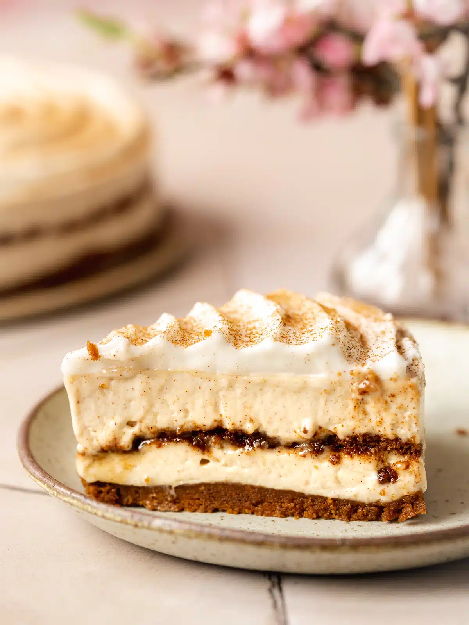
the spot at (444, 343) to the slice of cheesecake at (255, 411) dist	0.110 m.
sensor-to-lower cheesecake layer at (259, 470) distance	0.413 m.
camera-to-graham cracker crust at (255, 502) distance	0.415 m.
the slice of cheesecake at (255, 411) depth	0.409 m.
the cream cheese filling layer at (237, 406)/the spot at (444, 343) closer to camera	The cream cheese filling layer at (237, 406).
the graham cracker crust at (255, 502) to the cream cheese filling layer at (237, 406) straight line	0.030 m.
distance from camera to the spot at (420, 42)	0.503 m.
